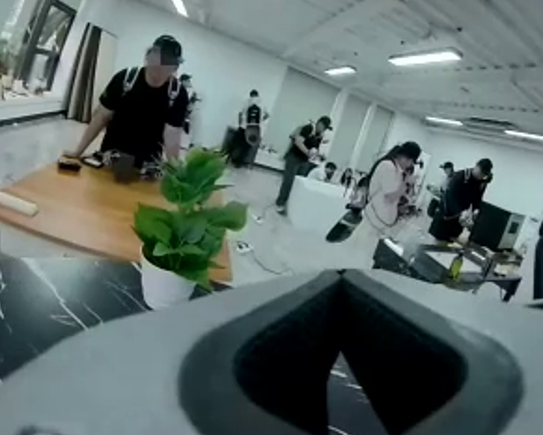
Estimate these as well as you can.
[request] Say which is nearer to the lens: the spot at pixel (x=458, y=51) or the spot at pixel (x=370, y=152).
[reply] the spot at pixel (x=458, y=51)
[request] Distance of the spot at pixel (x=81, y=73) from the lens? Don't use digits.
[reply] four hundred forty-one centimetres
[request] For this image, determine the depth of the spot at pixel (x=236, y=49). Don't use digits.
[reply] four hundred seventy-six centimetres
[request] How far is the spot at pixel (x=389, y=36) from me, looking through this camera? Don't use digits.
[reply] two hundred ninety centimetres
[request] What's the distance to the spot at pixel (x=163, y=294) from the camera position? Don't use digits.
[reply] forty-nine centimetres
